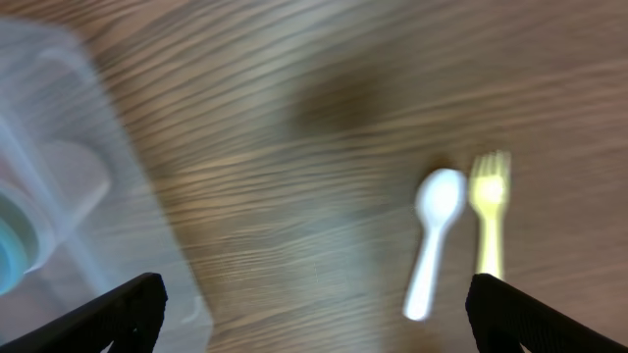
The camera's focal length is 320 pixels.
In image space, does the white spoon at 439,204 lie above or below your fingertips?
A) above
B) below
A) above

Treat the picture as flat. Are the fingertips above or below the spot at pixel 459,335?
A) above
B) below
A) above

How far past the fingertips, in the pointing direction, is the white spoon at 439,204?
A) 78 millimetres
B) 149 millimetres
B) 149 millimetres

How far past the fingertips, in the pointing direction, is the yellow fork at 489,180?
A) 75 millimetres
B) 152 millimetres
B) 152 millimetres

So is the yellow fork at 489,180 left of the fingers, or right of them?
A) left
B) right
B) right

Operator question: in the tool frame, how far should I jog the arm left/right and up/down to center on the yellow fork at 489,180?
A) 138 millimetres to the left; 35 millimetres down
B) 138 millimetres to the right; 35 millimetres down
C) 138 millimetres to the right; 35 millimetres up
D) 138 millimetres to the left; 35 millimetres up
B) 138 millimetres to the right; 35 millimetres down

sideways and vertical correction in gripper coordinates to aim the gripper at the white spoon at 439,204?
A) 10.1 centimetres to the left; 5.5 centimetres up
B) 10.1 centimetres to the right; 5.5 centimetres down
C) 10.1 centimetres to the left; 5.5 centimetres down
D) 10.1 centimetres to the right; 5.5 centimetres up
B) 10.1 centimetres to the right; 5.5 centimetres down

